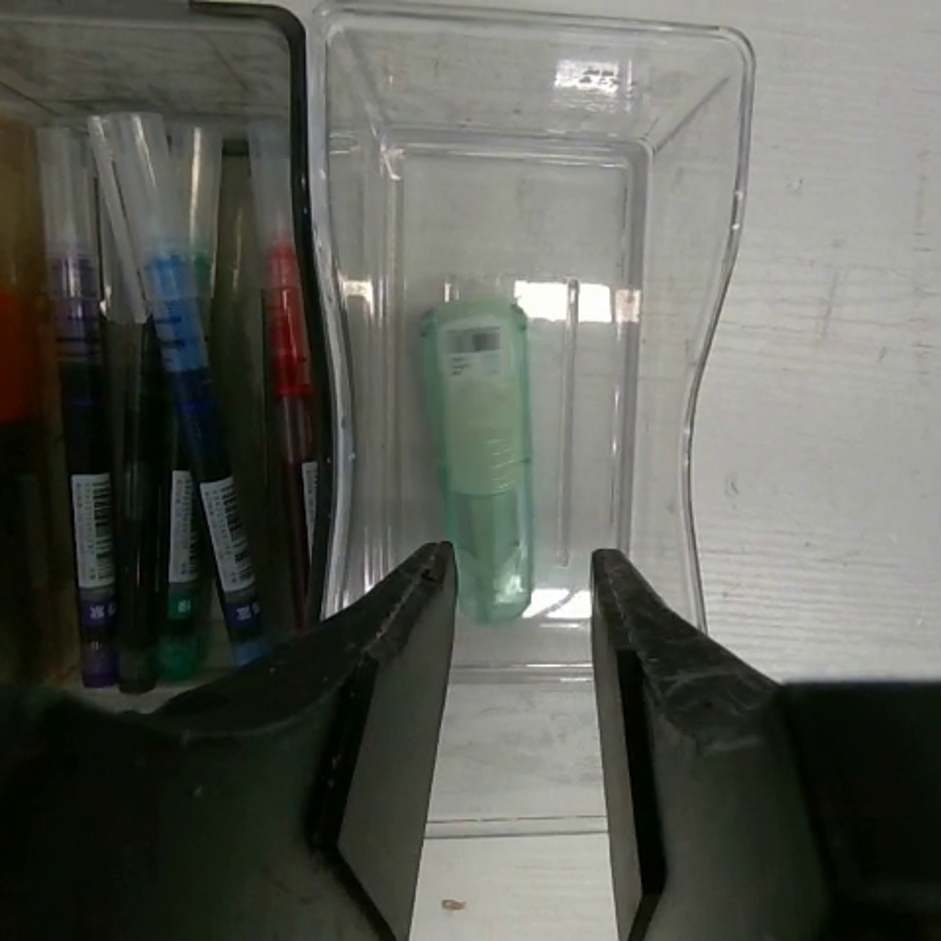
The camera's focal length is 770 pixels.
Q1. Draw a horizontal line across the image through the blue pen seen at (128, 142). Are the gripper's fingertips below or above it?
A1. below

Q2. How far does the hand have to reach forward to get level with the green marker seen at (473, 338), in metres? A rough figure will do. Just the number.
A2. 0.07

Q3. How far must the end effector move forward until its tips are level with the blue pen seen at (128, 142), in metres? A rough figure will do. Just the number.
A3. 0.08

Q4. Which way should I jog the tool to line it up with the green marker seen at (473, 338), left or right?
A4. left

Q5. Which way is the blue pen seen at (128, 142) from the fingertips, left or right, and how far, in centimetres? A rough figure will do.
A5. left 9

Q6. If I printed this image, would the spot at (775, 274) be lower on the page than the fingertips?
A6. no

